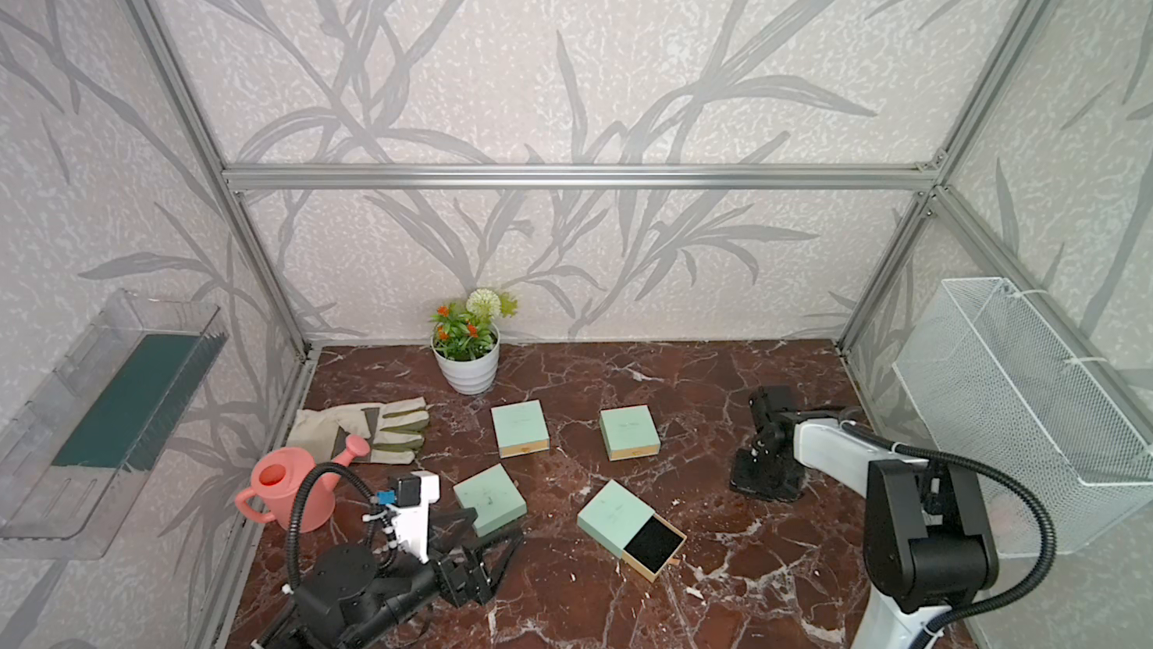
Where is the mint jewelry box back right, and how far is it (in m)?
(630, 433), 1.055 m
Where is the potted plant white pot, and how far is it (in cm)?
(478, 375), 109.5 cm
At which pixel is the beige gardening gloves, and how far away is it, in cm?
(393, 430), 107.9 cm
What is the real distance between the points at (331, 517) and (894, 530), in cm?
82.7
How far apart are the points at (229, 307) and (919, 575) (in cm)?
108.2
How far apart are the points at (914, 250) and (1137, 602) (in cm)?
63.6
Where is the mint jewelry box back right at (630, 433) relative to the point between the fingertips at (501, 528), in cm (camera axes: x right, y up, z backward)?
20.5, 8.8, -37.2
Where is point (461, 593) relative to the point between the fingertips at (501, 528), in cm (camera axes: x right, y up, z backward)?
-3.5, -4.9, 8.2
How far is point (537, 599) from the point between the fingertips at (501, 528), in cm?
26.2
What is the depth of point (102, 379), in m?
0.73
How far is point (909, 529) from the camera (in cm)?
52.4
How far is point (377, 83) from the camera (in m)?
0.87
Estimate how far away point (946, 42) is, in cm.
82.8
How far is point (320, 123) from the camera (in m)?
0.91
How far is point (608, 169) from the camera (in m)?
0.97
